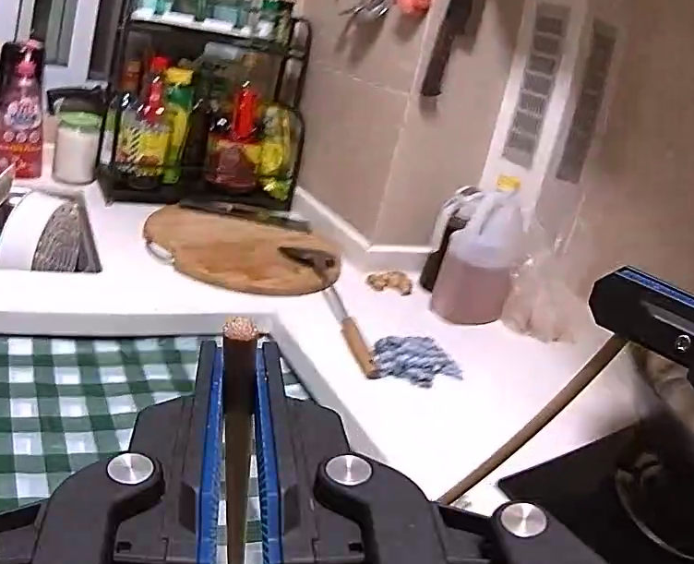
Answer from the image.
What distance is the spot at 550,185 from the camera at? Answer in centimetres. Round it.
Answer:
97 centimetres
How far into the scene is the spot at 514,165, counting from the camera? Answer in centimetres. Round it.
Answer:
101 centimetres
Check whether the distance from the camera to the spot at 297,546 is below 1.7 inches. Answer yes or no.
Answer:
No
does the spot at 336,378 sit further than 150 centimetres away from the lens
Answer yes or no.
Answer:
No
